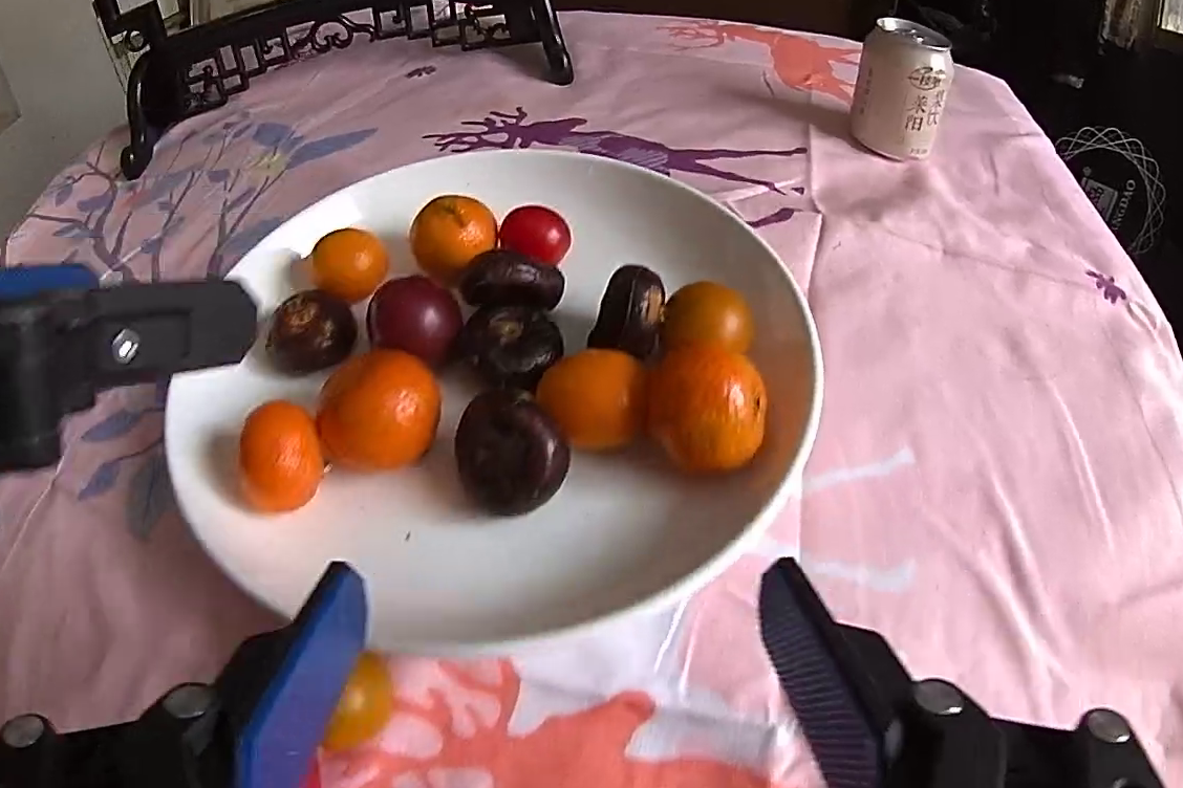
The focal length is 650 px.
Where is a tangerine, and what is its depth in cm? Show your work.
Location: (380, 401)
Edge pixels: (378, 348), (378, 468)
Size in pixels = 468 - 348 = 120 px
Actual size ≈ 4.1 cm
Distance = focal length · actual size / size in pixels = 650 · 4.1 / 120 = 22.2 cm
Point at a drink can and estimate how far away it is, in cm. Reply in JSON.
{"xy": [904, 74], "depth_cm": 33.1}
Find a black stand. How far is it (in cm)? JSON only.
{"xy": [479, 4], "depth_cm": 47.0}
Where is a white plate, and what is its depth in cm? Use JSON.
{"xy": [630, 533], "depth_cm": 21.1}
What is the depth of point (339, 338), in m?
0.256
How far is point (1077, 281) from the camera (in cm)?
28.0
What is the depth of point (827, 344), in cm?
26.7
